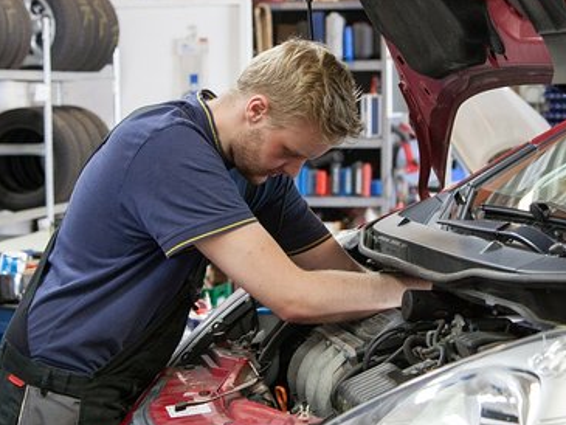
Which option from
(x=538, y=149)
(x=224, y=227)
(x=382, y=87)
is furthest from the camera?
(x=382, y=87)

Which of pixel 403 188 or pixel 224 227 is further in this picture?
pixel 403 188

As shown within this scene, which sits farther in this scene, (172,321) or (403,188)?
(403,188)

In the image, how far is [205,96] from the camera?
7.77 feet

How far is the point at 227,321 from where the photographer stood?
2647mm

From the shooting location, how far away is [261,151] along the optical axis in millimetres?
2248

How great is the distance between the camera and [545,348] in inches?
58.8

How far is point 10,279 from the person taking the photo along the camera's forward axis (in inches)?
186

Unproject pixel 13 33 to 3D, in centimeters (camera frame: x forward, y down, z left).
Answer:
(734, -108, 162)

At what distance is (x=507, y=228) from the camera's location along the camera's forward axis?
2.04 metres

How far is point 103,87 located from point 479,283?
29.2 ft

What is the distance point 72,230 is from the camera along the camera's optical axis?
7.39 feet

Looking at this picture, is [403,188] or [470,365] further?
[403,188]

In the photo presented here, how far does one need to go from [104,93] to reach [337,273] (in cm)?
857

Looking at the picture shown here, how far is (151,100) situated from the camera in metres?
9.12

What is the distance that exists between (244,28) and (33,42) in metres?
1.41

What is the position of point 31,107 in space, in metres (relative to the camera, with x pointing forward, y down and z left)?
(8.30, -0.71, 1.71)

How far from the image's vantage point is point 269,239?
6.90 ft

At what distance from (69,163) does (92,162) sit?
19.7ft

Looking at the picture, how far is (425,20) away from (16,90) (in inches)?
276

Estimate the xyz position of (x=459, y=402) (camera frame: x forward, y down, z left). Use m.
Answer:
(1.52, 0.23, -0.22)

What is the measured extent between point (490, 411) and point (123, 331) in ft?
3.07

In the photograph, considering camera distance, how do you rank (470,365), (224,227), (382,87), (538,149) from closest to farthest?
1. (470,365)
2. (224,227)
3. (538,149)
4. (382,87)
